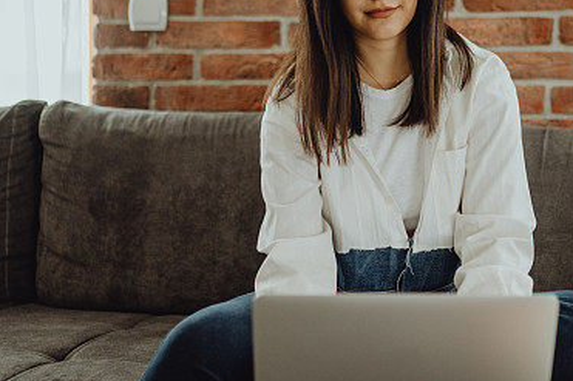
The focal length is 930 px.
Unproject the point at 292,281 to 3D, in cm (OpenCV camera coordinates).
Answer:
(1, 15, 151)

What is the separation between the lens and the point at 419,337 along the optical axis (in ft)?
3.32

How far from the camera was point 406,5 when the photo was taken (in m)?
1.56

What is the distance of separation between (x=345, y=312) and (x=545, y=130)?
3.46ft

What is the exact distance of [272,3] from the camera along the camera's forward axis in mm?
2421

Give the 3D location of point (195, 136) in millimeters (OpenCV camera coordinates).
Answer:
(-201, -121, 2110)

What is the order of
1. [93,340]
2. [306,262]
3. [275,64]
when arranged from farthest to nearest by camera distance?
1. [275,64]
2. [93,340]
3. [306,262]

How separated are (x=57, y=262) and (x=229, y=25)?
76 cm

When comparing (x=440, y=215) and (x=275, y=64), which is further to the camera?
(x=275, y=64)

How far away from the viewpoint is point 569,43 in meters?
2.19

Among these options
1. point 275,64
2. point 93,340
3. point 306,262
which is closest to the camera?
point 306,262

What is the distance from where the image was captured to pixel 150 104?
256cm

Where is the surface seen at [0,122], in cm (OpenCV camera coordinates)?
(-67, -16, 227)

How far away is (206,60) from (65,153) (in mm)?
486

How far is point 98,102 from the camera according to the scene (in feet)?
8.54

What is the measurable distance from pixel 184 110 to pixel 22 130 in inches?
17.7

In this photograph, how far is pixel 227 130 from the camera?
209 centimetres

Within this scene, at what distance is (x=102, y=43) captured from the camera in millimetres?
2598

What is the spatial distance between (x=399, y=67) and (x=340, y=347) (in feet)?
2.53

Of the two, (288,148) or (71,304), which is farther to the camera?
(71,304)

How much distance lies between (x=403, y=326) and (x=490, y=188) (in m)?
0.58

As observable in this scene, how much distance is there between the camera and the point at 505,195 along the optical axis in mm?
1530

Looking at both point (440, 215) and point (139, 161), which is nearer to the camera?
point (440, 215)
